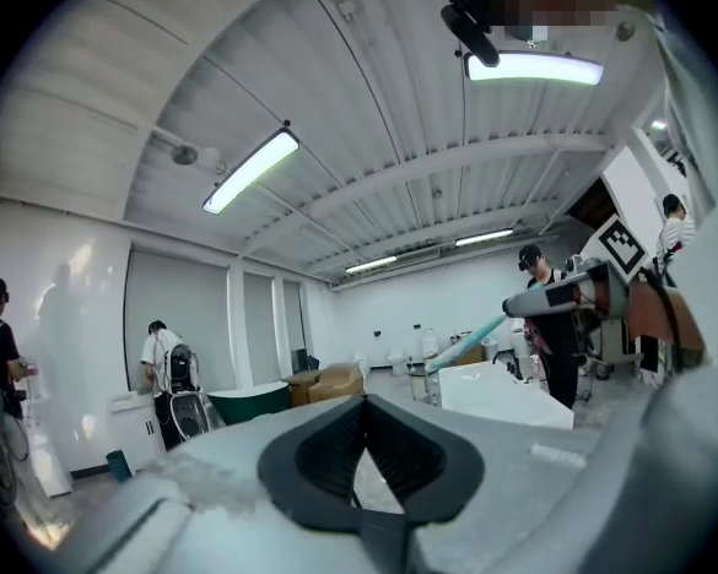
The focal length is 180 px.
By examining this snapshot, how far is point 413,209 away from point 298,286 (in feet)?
9.986

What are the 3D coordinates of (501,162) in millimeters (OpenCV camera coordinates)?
(1738, -1559, 1722)

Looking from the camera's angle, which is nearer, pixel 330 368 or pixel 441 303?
pixel 330 368

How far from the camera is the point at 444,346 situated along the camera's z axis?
401.4 centimetres

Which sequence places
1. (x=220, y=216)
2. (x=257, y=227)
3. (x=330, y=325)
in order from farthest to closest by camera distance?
(x=330, y=325), (x=257, y=227), (x=220, y=216)

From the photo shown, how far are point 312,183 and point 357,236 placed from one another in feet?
5.011

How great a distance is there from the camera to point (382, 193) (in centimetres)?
226.6

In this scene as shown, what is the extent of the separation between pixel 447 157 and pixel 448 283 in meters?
3.063

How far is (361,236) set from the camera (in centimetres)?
336.0

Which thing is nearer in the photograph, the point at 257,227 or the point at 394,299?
the point at 257,227

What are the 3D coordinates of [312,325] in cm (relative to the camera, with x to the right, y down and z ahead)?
(-108.7, 89.8, 417.0)

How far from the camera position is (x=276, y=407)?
215.9cm

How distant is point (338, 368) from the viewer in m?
2.834

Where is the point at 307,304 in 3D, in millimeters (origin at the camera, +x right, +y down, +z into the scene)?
(-1202, 411, 4209)

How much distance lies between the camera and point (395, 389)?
10.074 feet

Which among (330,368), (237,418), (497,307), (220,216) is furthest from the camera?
(497,307)

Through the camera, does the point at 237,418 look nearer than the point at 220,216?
Yes

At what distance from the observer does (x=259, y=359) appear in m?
2.854

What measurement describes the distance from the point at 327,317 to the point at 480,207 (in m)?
4.156

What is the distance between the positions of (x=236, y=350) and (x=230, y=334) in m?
0.285

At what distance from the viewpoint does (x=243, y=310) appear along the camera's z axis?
275.5 cm

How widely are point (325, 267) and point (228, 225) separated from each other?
7.046ft

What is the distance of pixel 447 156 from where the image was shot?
5.254 ft
